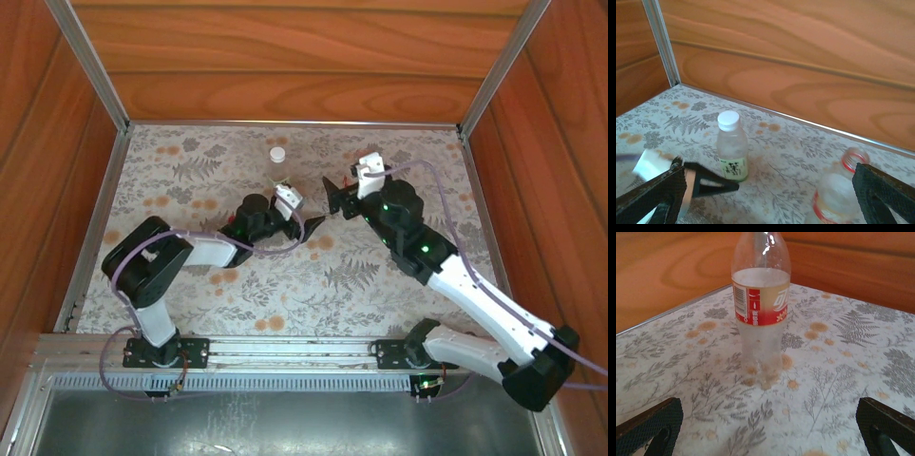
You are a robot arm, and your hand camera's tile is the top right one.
Operator: Depth to the spot at (753, 165), please. Use m.
Robot: About 0.48 meters.
Operator: For this photo, is the white-capped bottle near (732, 149) or the red-banded bottle near (838, 191) closer to the camera?
Robot: The red-banded bottle.
Operator: Estimate how far the red-banded bottle near (838, 191) lies from the white-capped bottle near (732, 149) in the physical scene. Use m.
Robot: About 0.20 meters.
Operator: Given the spot at (648, 125) and the spot at (665, 203), return the one farther from the camera.
Robot: The spot at (648, 125).
Operator: Is it the spot at (689, 123) or the spot at (829, 163) that's closer to the camera?
Robot: The spot at (829, 163).
